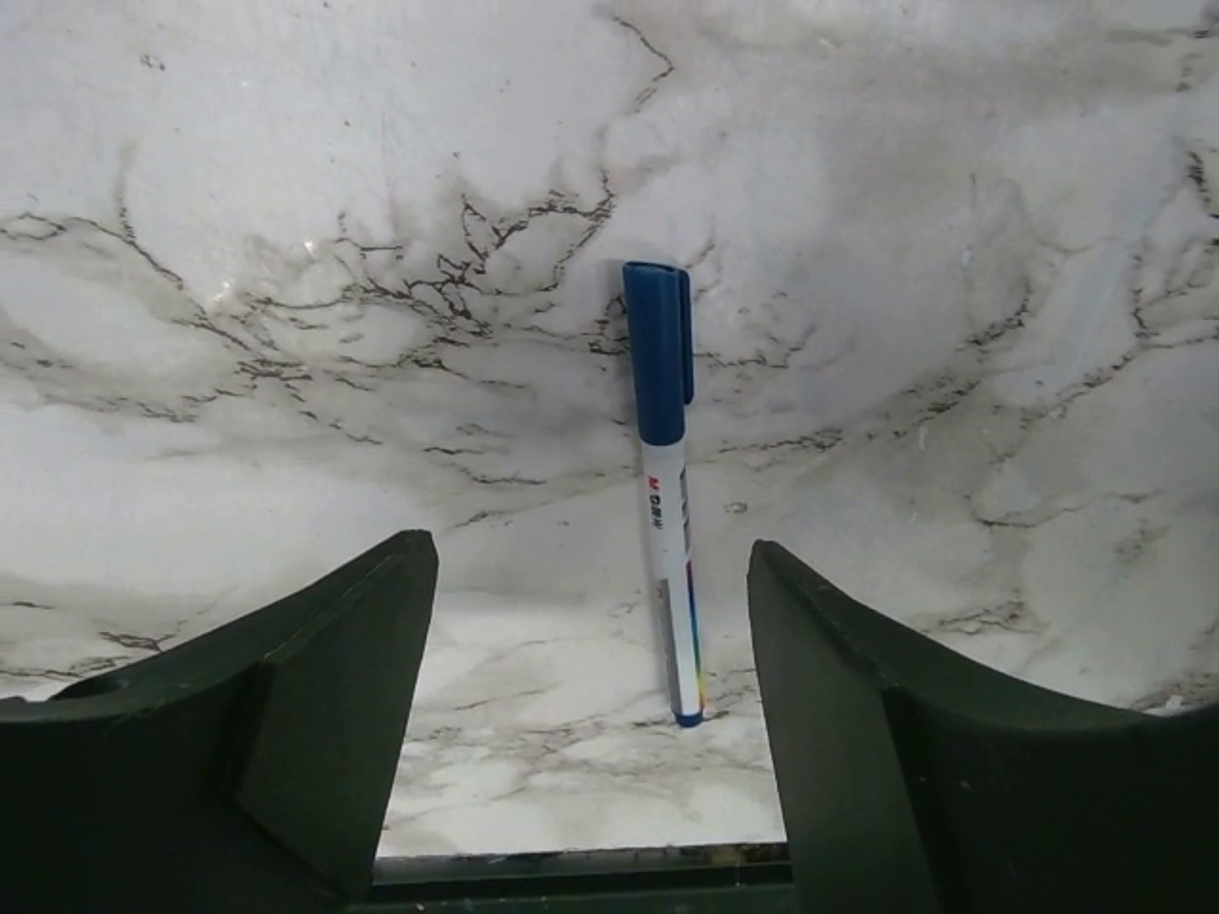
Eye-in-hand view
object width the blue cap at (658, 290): 1.4 cm
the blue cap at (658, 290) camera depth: 15.6 cm
